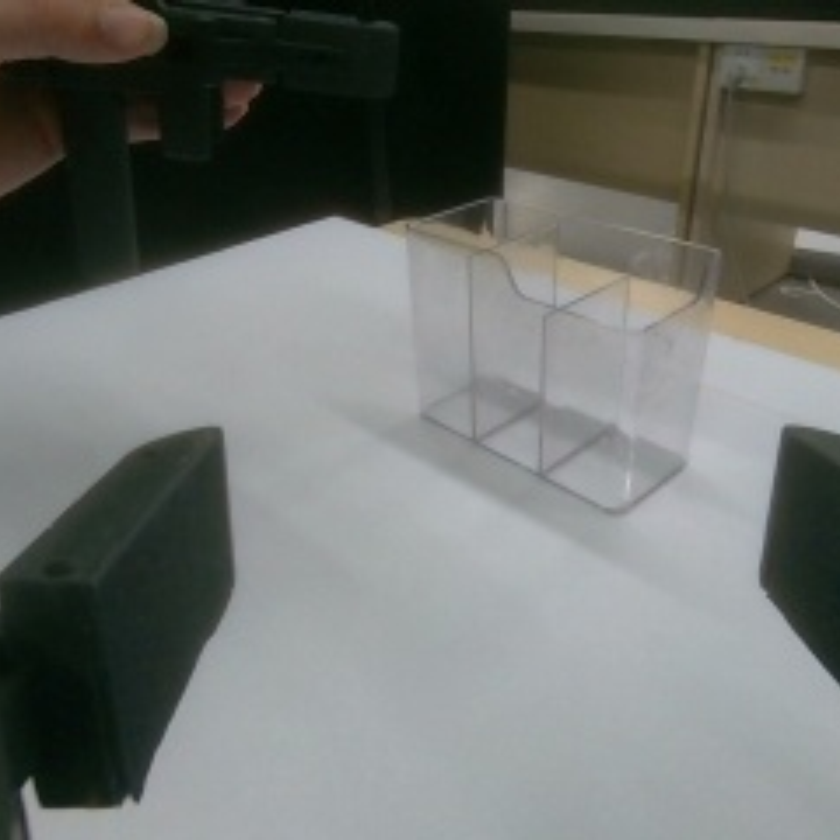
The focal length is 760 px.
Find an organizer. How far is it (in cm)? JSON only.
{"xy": [498, 271], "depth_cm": 31.0}
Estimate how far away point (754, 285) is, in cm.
206.2
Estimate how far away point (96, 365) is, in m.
0.459
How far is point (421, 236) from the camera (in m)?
0.341
